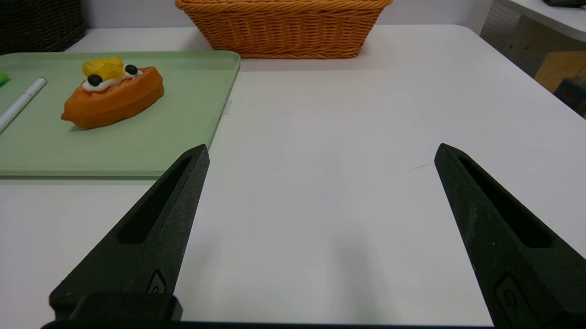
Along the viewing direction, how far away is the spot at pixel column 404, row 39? Looking through the camera, the spot at pixel column 404, row 39 is about 49.8 cm away.
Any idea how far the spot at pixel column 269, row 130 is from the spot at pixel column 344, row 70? Going straight from the spot at pixel column 269, row 130 to the spot at pixel column 344, row 70 covers 17.0 cm.
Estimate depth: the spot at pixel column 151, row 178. Relative to the camera, the spot at pixel column 151, row 178 sits at a depth of 25.9 cm.
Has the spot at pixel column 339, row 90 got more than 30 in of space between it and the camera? no
